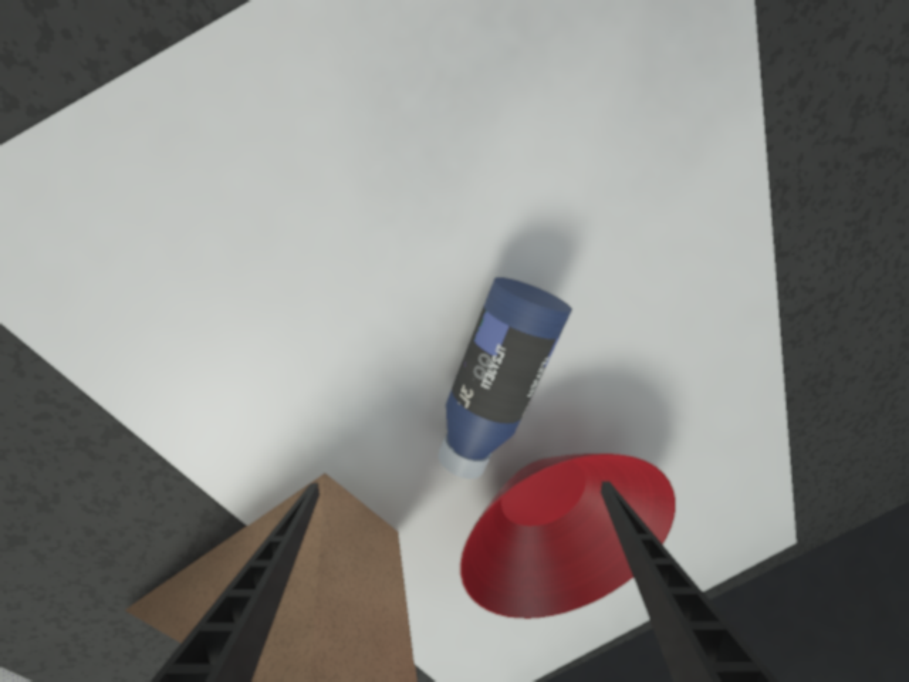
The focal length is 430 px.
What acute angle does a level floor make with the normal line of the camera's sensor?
61°
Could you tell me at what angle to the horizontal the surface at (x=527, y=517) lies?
1°
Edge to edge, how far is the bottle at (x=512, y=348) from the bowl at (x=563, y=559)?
1.5 cm
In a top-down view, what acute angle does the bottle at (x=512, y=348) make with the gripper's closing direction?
70°
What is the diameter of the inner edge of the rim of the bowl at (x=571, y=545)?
15.1 cm
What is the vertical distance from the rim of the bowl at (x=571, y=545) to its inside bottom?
4.6 cm
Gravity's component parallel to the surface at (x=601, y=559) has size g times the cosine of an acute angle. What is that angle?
42°
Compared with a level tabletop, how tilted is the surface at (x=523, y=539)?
45°
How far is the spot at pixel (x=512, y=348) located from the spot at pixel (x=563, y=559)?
21.2 cm
